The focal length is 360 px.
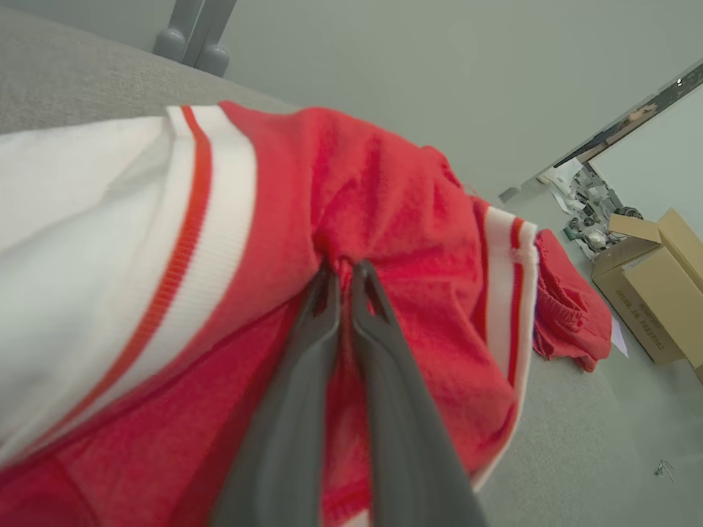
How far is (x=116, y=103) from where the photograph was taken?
0.202 metres

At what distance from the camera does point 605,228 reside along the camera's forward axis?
225.4cm

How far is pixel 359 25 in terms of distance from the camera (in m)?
0.574

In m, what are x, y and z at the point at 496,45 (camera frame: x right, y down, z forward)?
(0.278, -0.420, 0.683)

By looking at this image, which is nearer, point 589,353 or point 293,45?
point 589,353

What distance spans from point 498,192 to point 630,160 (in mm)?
2769

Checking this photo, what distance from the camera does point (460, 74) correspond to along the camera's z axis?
724 mm

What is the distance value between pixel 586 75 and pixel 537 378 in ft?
2.584

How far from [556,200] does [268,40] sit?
2079mm

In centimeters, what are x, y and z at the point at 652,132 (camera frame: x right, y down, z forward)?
(245.7, -107.6, 295.0)

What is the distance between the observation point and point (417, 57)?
66.1cm

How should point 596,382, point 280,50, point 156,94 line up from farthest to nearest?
1. point 280,50
2. point 596,382
3. point 156,94

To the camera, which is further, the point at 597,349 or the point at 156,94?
the point at 597,349

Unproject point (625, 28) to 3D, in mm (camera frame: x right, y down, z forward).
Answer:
(556, -477, 714)

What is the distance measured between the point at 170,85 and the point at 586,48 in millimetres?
852

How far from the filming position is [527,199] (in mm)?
1816

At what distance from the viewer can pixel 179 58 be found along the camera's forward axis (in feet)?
1.658

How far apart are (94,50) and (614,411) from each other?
2.020 ft

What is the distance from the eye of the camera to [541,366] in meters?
0.359

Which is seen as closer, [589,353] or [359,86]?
[589,353]

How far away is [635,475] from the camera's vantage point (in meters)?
0.401

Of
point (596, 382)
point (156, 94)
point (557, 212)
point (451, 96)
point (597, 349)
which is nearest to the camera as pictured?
point (156, 94)

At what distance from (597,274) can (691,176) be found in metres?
1.820
